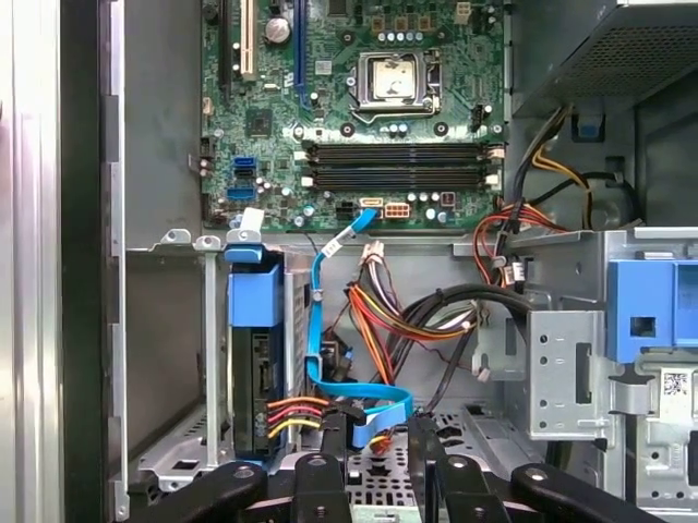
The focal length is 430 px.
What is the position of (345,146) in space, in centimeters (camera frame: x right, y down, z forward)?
(-0.3, -9.8, 35.1)

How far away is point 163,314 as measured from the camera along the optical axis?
302 mm

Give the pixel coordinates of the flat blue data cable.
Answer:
(360, 394)

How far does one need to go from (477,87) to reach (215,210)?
238 millimetres

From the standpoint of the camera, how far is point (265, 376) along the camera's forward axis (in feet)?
0.723

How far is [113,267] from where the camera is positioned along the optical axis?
0.208 meters

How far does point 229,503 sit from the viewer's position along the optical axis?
9.6 cm

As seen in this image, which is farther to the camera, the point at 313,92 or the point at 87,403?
the point at 313,92

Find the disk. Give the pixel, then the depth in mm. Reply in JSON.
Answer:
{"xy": [256, 369], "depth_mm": 220}

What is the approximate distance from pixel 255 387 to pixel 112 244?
9.9 cm

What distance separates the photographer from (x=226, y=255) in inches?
8.29

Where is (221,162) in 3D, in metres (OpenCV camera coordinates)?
(-0.106, -0.087, 0.361)

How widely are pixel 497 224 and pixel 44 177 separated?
40.0cm

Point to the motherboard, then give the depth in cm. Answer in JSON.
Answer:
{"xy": [360, 108], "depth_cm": 35.1}

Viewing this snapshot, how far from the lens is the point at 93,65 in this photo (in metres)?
0.201

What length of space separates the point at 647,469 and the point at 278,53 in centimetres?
37.3

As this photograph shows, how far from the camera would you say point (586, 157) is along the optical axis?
357 mm

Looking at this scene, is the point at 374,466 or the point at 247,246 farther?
the point at 374,466

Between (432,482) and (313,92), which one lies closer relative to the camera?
(432,482)

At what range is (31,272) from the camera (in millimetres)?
386
